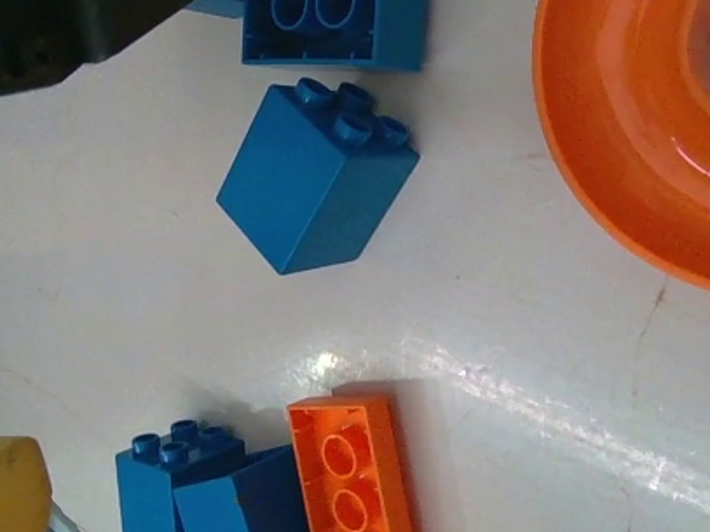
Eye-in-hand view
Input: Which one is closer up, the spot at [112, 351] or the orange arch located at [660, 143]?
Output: the orange arch located at [660, 143]
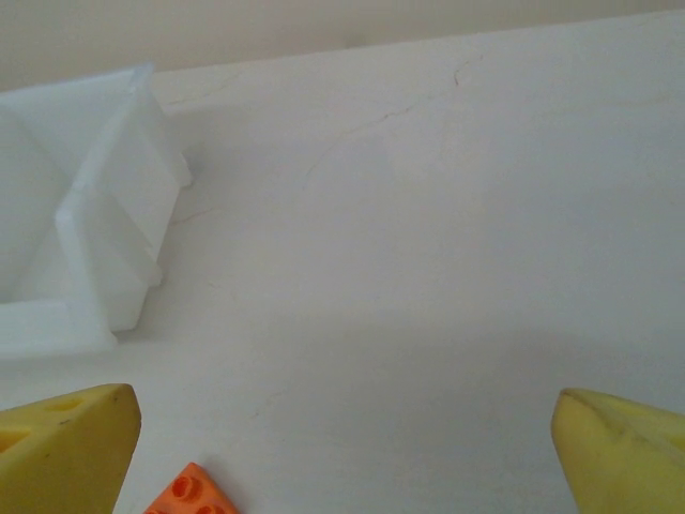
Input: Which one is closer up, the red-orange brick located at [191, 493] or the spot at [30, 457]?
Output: the spot at [30, 457]
